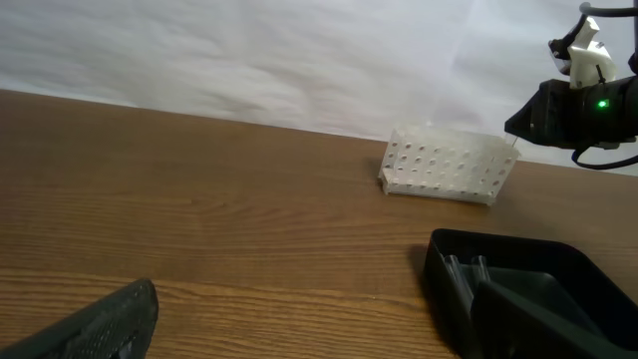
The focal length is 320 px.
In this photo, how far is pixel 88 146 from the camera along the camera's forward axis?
1.489 feet

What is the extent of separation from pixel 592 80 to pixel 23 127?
73.8cm

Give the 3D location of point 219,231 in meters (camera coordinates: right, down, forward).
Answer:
(-0.103, 0.056, 0.355)

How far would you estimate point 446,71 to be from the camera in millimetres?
583

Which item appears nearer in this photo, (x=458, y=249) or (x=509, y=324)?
(x=509, y=324)

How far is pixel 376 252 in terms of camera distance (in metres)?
0.368

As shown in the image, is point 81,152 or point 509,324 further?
point 81,152

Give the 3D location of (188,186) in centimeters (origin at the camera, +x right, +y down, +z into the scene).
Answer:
(-16.0, 0.8, 41.4)

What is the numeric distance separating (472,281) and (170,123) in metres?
0.514

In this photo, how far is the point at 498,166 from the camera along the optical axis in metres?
0.468

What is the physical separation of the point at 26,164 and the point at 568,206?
2.653 ft

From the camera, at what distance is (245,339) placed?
256mm

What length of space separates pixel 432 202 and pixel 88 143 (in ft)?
1.671

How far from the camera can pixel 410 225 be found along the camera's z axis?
0.423 m

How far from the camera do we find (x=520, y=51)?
1.867ft

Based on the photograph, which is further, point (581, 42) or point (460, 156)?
point (460, 156)

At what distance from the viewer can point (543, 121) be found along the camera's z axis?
347 millimetres
